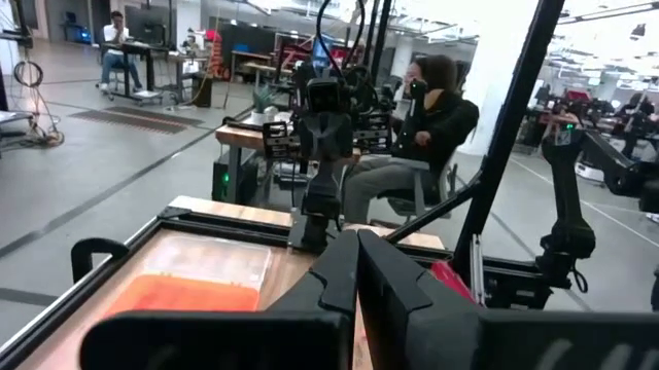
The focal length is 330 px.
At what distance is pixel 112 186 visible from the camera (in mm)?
2950

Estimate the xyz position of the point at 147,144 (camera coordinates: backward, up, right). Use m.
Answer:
(-4.058, 0.532, -2.251)

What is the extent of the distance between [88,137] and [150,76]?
1910mm

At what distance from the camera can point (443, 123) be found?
1.85 metres

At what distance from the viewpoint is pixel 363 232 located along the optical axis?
0.10m

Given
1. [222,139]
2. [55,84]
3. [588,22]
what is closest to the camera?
[222,139]

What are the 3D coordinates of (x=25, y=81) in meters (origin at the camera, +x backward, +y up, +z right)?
(-3.824, 1.231, -3.548)

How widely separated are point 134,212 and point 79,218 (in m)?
0.35

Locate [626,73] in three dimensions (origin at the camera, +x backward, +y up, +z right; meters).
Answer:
(-4.697, 1.630, 4.201)

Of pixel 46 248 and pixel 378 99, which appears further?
pixel 46 248

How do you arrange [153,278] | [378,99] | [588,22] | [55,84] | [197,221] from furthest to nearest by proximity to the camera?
1. [55,84]
2. [588,22]
3. [197,221]
4. [153,278]
5. [378,99]

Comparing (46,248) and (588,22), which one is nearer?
(46,248)

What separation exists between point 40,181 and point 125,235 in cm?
122.9

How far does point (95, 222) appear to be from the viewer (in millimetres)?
2398

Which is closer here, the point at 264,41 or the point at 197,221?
the point at 197,221

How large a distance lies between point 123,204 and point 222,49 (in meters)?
3.55

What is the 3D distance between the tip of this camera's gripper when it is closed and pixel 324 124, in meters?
0.41

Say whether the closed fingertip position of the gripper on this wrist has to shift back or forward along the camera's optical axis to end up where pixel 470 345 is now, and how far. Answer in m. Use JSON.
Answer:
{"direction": "back", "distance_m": 0.069}

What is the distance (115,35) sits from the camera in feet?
16.66

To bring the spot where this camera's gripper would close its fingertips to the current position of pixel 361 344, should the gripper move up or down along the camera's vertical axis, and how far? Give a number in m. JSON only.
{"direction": "down", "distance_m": 0.251}

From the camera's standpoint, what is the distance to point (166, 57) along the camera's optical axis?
5.23 m

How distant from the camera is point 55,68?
5.48 m

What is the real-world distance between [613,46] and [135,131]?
671.8cm

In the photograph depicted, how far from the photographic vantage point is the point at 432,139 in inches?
73.27

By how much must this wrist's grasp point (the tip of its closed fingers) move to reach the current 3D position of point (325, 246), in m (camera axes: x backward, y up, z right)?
(-0.704, -0.123, -0.024)

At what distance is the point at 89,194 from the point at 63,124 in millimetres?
2205

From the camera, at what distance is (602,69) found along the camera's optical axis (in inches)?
188.95
